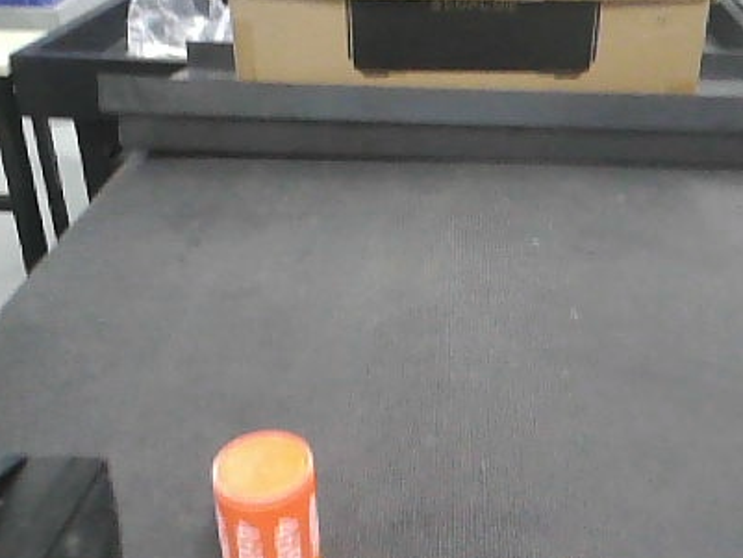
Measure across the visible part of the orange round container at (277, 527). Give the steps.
True size ≈ 4.4 cm
Endpoints: (219, 532), (317, 524)
Apparent size = √((317 − 219)² + (532 − 524)²) = 98 px
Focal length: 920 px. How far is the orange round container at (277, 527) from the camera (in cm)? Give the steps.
Depth = focal length × true size / apparent size = 920 × 4.4 / 98 = 41.3 cm
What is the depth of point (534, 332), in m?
0.66
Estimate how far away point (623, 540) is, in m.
0.49
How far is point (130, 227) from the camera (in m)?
0.81
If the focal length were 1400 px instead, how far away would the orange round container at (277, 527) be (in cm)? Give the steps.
Depth = focal length × true size / apparent size = 1400 × 4.4 / 98 = 62.9 cm
